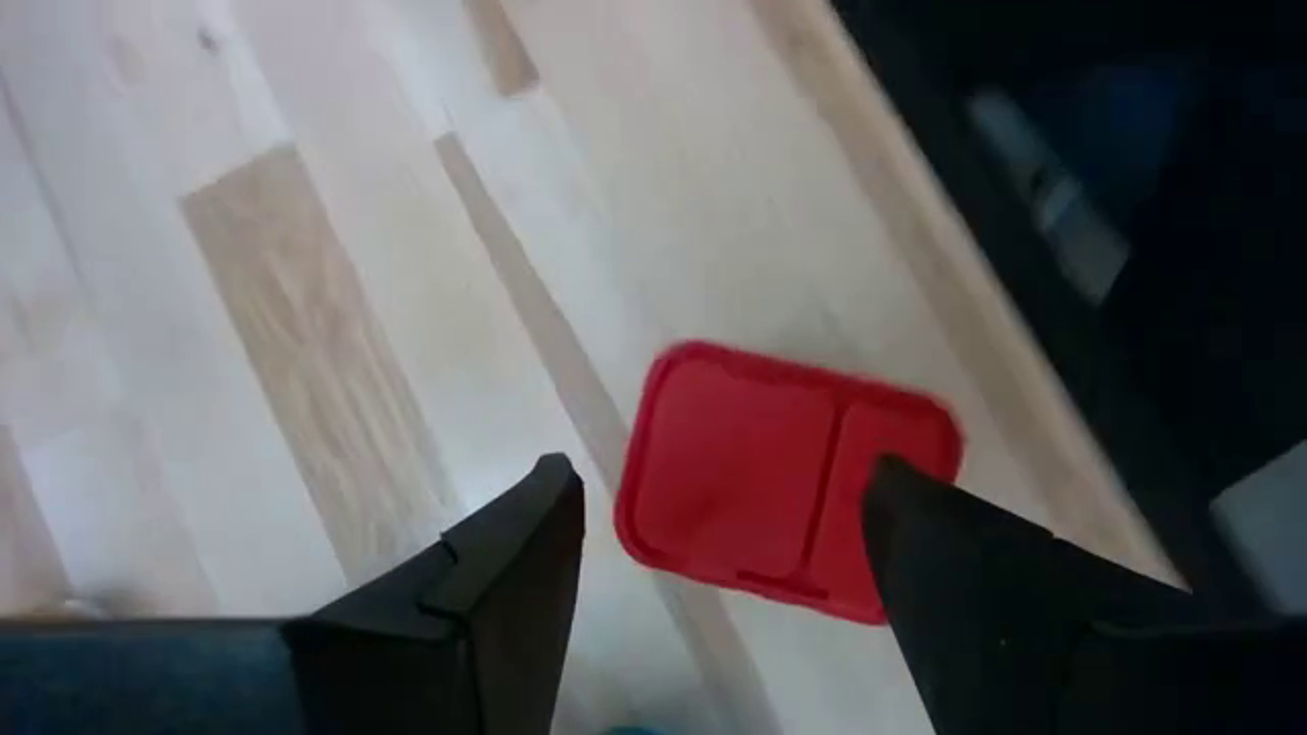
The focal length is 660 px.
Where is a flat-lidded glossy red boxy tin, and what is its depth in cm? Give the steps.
Position in the image: (787, 476)
Opposite edges: (758, 595), (817, 368)
Apparent span = √((817 - 758)² + (595 - 368)²) = 235 px
True span ≈ 4.8 cm
Depth = focal length · true span / apparent span = 660 · 4.8 / 235 = 13.5 cm
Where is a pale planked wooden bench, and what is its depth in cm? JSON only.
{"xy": [307, 243], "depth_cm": 23.3}
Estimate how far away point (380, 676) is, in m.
0.044
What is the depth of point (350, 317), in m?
0.229
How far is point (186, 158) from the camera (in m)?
0.238
